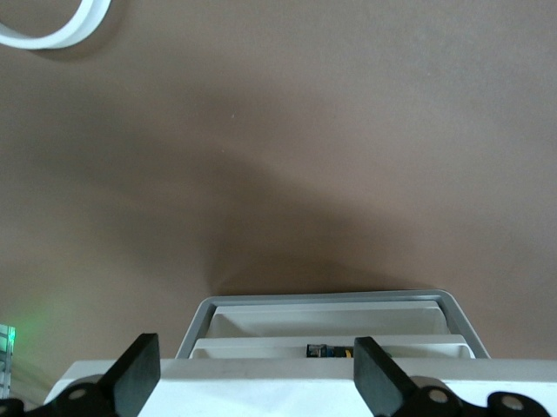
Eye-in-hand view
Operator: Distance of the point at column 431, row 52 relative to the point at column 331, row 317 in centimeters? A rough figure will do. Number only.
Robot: 27
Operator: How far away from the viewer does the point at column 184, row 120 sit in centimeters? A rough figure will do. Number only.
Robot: 32
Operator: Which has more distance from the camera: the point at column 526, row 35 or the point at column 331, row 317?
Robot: point at column 331, row 317
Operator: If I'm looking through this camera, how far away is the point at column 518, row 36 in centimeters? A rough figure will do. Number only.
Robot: 26
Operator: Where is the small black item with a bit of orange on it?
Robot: In the white tray-like object with the grey rim
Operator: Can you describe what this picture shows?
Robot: Two dark gripper fingers point toward a white tray-like object with a grey rim and a small black item in it, on a plain brown surface, with part of a white curved object at the top left.
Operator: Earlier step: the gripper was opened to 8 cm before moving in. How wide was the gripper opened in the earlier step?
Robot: 8 cm
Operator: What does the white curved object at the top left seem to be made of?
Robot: Probably plastic
